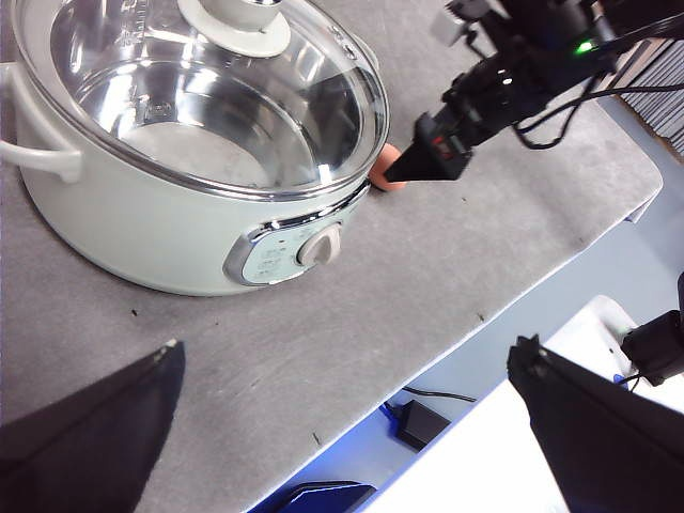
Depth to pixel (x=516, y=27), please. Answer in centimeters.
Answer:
36.9 centimeters
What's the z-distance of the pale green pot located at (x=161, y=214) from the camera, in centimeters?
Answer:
27.1 centimeters
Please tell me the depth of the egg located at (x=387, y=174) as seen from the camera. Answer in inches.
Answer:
19.7 inches
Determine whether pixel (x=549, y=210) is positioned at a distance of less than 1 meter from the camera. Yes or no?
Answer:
yes
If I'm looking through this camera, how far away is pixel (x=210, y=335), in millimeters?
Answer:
359 millimeters
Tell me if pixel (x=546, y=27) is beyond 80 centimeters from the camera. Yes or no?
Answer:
no
